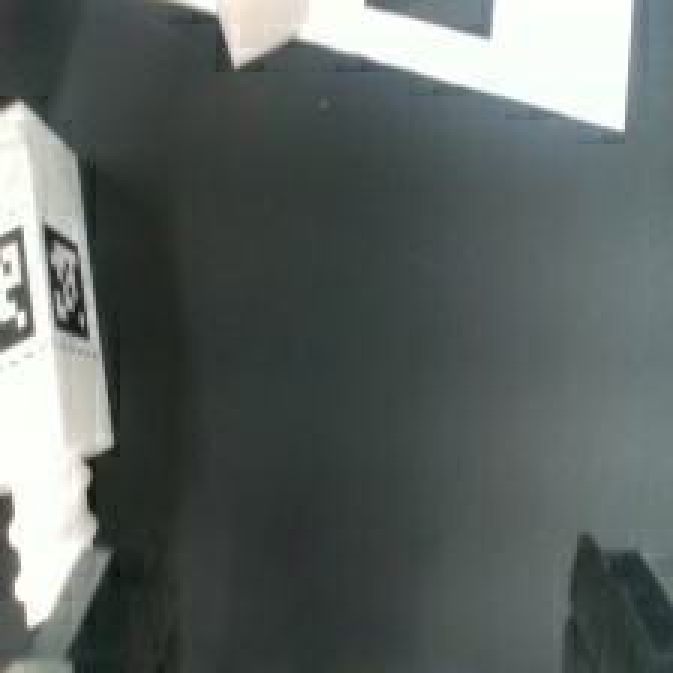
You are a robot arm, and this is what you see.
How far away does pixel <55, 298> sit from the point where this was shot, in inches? ~5.8 in
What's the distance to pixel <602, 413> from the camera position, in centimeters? ~16.3 cm
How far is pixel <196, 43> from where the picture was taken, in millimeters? ~175 mm
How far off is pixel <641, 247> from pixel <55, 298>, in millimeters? ~194 mm
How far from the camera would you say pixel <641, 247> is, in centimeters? ~16.6 cm
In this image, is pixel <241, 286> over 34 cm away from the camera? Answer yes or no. no
